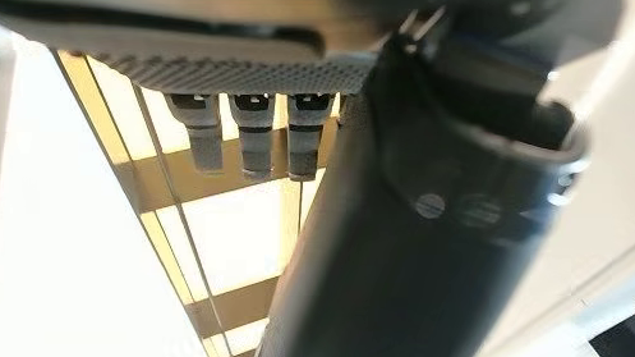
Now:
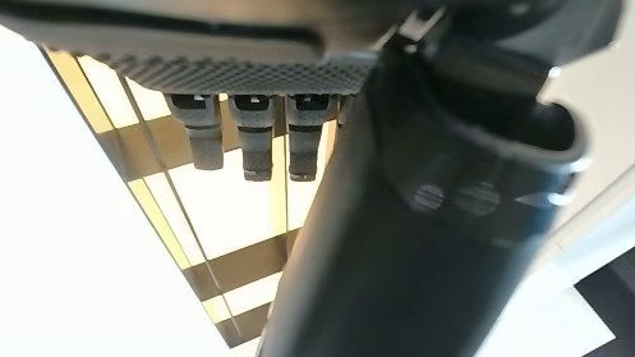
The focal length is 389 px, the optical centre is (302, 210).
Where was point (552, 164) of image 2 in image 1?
on the gripper
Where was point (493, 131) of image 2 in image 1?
on the gripper
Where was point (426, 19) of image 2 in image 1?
on the gripper
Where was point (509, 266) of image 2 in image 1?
on the gripper
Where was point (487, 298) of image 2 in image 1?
on the gripper
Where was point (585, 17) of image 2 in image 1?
on the gripper
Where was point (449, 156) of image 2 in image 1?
on the gripper
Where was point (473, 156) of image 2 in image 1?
on the gripper
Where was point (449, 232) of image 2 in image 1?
on the gripper
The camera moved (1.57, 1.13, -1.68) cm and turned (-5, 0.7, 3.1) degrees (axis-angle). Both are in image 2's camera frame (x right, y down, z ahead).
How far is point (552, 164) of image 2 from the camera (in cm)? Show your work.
In image 1: it moves with the camera, so can't triangulate
Estimated depth ≈ 5.1 cm
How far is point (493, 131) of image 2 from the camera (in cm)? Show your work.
In image 1: it moves with the camera, so can't triangulate
Estimated depth ≈ 5.4 cm
